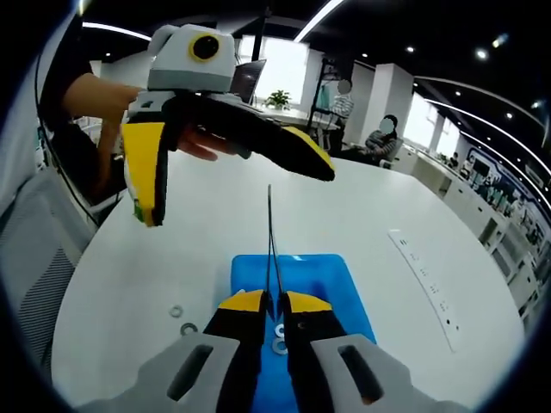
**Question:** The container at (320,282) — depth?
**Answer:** About 207 millimeters from the camera.

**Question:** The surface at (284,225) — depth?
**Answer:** About 306 millimeters from the camera.

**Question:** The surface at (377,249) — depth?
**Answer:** About 289 millimeters from the camera.

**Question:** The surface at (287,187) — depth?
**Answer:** About 420 millimeters from the camera.

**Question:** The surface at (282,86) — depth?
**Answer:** About 3423 millimeters from the camera.

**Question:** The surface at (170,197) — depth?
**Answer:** About 318 millimeters from the camera.

